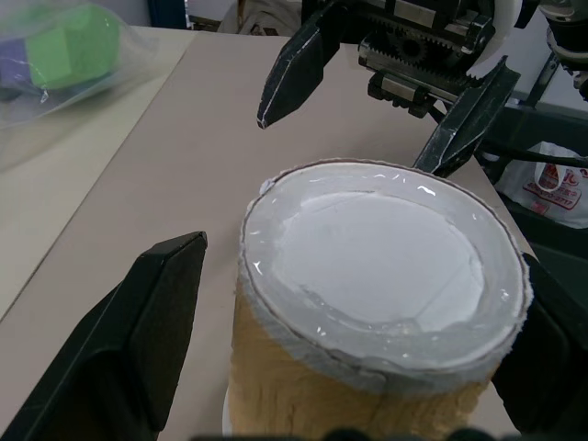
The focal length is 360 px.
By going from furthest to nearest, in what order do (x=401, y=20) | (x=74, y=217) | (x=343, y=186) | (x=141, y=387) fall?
(x=74, y=217) → (x=401, y=20) → (x=343, y=186) → (x=141, y=387)

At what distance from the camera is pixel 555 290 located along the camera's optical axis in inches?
2.71

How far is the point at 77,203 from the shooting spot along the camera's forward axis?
295mm

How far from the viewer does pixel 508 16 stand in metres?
0.146

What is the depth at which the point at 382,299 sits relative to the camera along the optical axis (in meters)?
0.064

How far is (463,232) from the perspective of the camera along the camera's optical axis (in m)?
0.077

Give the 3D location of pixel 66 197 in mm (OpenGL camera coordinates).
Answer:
(-190, 20, -300)

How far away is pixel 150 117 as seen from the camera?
15.92 inches

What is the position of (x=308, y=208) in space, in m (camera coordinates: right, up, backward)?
(0.003, 0.003, -0.080)

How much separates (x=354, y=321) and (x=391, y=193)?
37 mm

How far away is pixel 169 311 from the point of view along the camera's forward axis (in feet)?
0.238

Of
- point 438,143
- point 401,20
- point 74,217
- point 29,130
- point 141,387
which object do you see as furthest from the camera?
point 29,130

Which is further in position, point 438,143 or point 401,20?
point 401,20

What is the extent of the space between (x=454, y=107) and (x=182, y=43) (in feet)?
1.833

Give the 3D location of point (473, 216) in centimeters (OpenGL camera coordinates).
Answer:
(3.9, 0.1, -7.9)

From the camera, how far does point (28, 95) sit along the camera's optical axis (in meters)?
0.374

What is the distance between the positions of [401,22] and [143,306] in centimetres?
15.2

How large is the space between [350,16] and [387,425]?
6.65 inches

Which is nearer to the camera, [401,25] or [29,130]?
[401,25]

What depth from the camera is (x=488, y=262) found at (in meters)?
0.070

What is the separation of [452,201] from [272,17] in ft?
3.421

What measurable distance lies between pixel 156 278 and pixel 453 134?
0.338 feet

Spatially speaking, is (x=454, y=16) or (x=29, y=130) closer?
(x=454, y=16)
